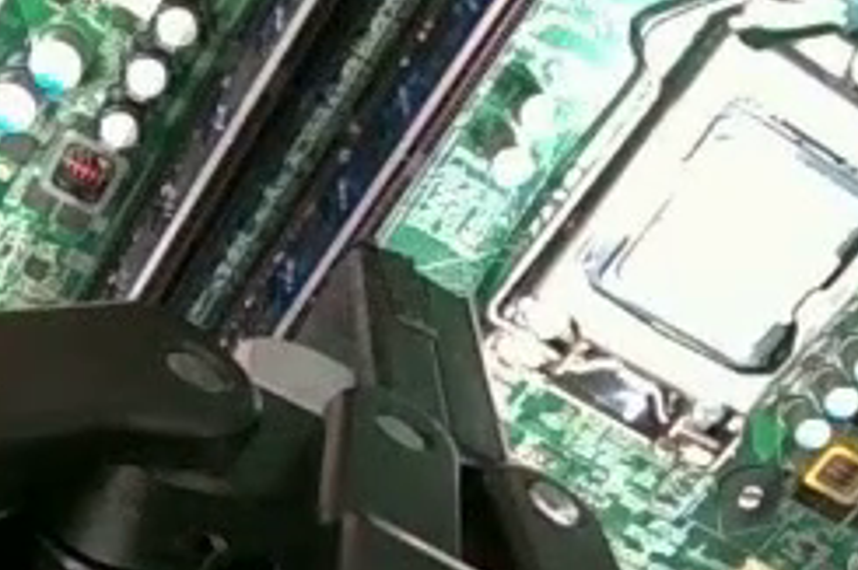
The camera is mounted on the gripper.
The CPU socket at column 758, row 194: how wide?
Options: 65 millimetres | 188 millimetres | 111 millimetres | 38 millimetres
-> 65 millimetres
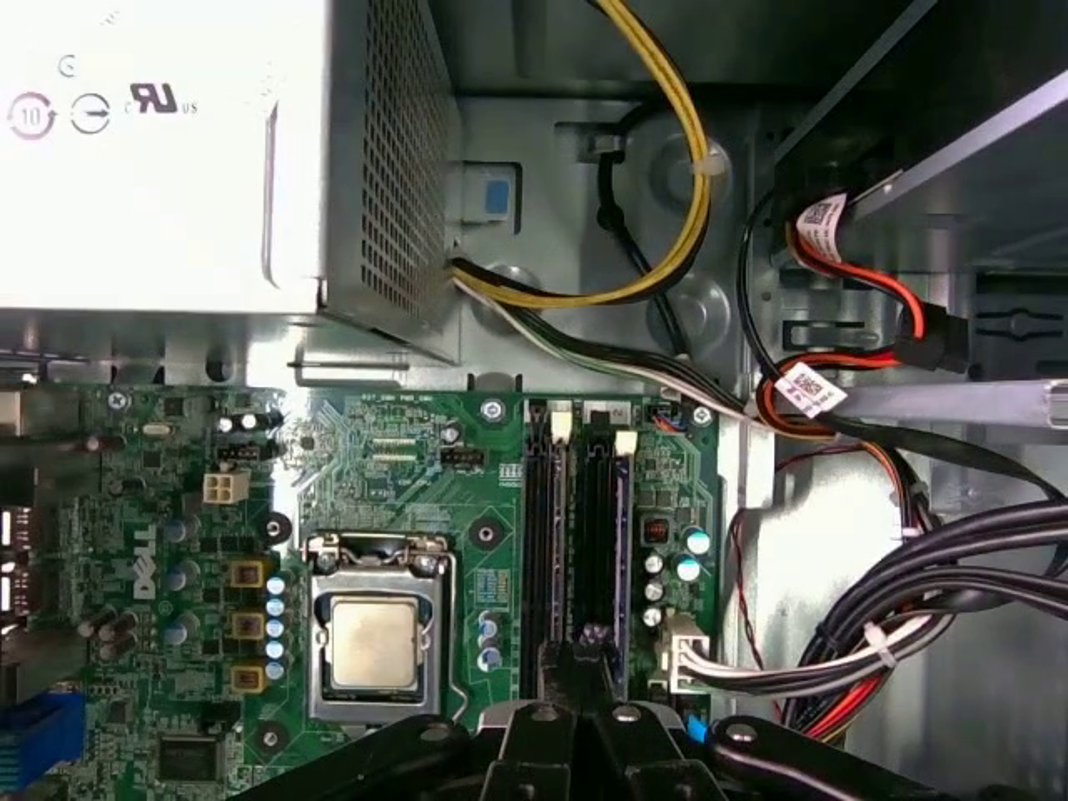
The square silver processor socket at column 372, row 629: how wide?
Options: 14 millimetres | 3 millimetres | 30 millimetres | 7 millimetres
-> 30 millimetres
